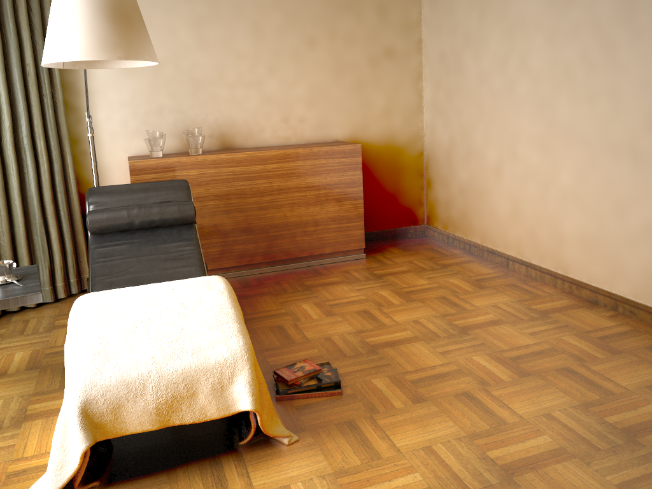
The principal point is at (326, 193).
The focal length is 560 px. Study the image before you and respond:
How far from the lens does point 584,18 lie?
3.13m

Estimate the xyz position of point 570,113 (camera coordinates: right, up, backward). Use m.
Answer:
(1.43, 0.48, -3.30)

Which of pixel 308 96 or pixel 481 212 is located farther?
pixel 308 96

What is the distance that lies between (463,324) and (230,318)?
1.46 meters

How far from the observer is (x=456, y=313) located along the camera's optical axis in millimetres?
3198

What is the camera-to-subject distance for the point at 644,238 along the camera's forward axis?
2.91 meters

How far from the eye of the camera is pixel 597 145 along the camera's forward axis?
3.14 m

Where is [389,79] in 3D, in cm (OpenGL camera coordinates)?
(54, 97, -474)

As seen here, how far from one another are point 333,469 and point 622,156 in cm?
220

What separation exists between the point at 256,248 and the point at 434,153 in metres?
1.76

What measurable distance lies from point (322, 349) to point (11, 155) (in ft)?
7.35

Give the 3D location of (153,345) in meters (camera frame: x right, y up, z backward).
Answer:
(-0.60, -0.53, -1.96)

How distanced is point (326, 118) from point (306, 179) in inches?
27.6

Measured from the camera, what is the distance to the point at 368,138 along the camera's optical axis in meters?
4.75

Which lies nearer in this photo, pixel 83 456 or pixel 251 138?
pixel 83 456

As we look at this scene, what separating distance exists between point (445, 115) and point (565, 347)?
2.33 m

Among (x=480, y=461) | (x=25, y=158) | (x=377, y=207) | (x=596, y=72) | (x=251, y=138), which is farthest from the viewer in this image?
(x=377, y=207)

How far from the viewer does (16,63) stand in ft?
11.3

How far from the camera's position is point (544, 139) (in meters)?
3.53

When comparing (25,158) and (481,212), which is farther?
(481,212)

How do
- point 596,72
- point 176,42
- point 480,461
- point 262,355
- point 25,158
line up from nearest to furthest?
point 480,461, point 262,355, point 596,72, point 25,158, point 176,42

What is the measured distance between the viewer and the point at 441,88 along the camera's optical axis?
459 centimetres

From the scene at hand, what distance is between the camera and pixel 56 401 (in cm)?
242
